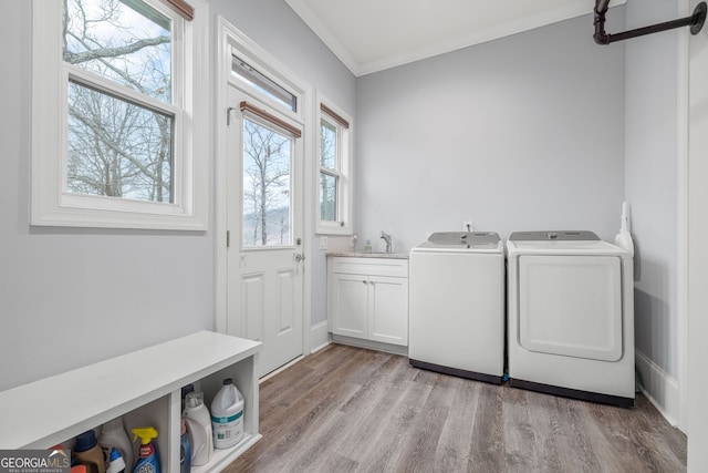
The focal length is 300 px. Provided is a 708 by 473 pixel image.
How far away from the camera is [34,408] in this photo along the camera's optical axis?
946mm

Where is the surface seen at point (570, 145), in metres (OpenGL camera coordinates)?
(1.77, 0.74, -2.50)

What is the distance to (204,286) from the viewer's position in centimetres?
171

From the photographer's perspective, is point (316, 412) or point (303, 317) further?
point (303, 317)

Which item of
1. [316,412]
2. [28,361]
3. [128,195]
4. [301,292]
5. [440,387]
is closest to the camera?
[28,361]

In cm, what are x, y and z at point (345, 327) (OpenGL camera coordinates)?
(-8, -83, -279)

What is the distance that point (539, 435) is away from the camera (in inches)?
60.2

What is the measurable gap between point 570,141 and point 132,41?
9.94 ft

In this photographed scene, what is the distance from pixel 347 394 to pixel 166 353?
3.56 feet

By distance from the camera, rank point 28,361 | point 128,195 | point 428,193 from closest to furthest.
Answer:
point 28,361 < point 128,195 < point 428,193

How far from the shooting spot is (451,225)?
113 inches

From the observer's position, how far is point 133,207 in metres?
1.44

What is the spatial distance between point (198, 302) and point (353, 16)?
2.53 m

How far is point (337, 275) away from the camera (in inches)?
111

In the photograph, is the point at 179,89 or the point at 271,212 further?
the point at 271,212

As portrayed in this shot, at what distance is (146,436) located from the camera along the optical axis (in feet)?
3.63

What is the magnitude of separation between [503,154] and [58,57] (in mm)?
2907

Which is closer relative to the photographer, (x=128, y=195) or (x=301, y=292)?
(x=128, y=195)

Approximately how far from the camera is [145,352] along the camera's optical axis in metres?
1.38

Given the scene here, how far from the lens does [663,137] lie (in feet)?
5.73

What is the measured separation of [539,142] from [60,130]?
10.1ft

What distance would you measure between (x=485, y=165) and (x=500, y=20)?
1228mm

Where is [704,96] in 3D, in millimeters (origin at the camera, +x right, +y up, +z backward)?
(773, 308, -673)
